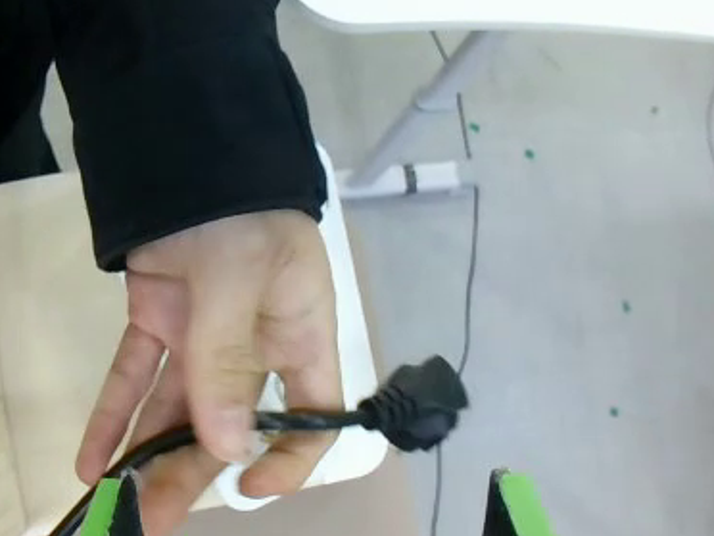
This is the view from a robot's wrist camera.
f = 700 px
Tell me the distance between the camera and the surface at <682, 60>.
1.76 m.

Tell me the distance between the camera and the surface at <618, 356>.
1.52 m.

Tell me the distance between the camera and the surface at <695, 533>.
1.50 m.

